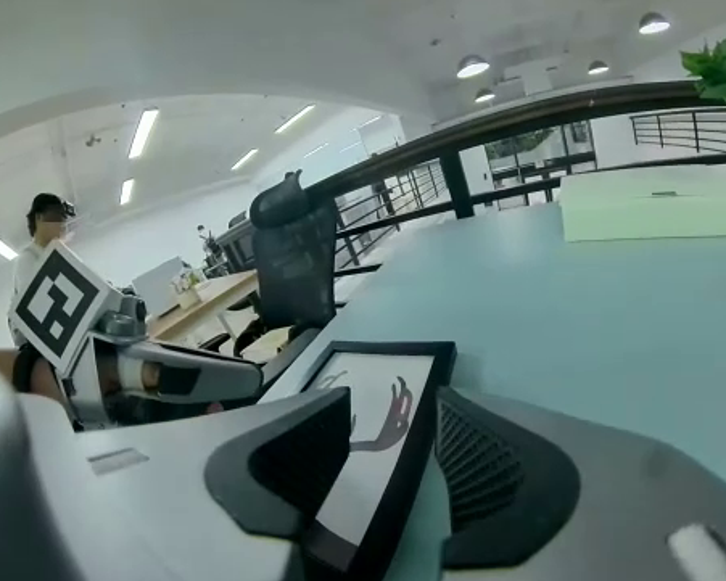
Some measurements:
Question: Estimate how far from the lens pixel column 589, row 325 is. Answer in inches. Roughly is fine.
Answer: Around 6 in.

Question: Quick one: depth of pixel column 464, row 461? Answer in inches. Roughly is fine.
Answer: Around 3 in.

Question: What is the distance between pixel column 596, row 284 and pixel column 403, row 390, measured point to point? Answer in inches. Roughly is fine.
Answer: Around 9 in.

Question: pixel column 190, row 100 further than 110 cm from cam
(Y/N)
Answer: Y.

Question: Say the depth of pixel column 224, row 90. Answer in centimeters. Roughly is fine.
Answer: Around 151 cm.

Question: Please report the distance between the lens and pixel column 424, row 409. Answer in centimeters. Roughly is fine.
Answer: Around 16 cm.

